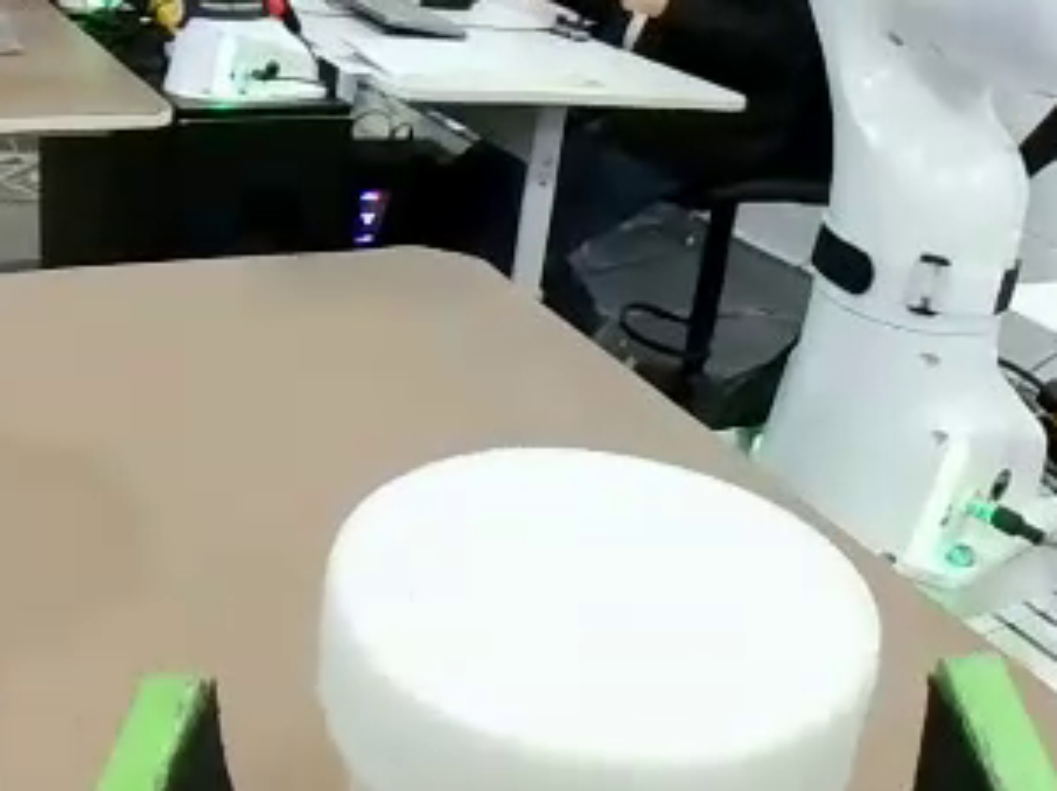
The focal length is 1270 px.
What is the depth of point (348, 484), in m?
0.464
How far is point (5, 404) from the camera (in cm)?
48.5
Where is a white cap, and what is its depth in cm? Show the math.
Pixel: (596, 663)
Edge pixels: (326, 624), (866, 709)
Size in the image = √((866 - 326)² + (709 - 624)²) = 547 px
Physical size ≈ 4.7 cm
Distance from the camera = focal length × physical size / size in the image = 1270 × 4.7 / 547 = 10.9 cm
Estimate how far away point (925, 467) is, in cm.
67.9
